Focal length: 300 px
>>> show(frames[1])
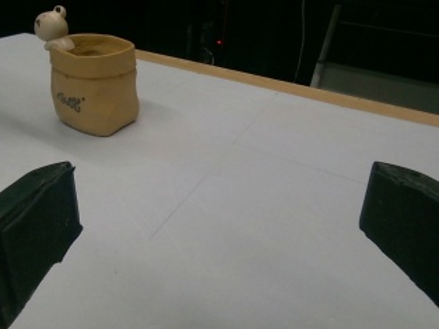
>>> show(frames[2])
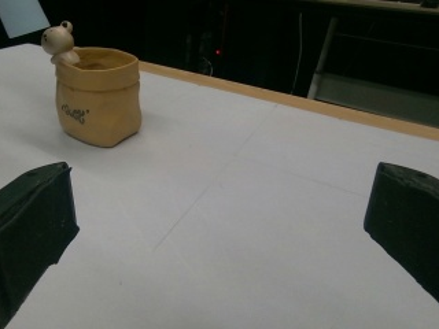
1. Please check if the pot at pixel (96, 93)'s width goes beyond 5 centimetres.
Yes.
